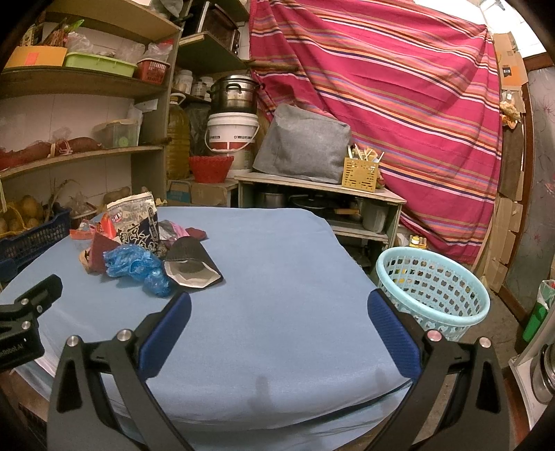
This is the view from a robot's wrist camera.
80 centimetres: is the light blue basket @ <434, 288> farther than that from the camera?
=> no
How much distance separates the camera from the point at <262, 266>?
=> Approximately 35.4 centimetres.
The point at <265, 126> and the point at <329, 243>: which one is nearer to the camera?
=> The nearer one is the point at <329, 243>.
What distance separates the point at <391, 140> from the camera?
=> Approximately 103.1 centimetres.
So how far away from us is the point at <228, 47> in this picture?
=> 93.7 centimetres.
I want to know how far the point at <255, 84> is from the camera.
=> 100.5 centimetres, roughly.
Depth estimate for the point at <423, 122>, please.
=> About 96.2 centimetres.
Quick check: how far is the light blue basket @ <434, 288> from the point at <228, 47>?
=> Estimated: 152.0 centimetres.
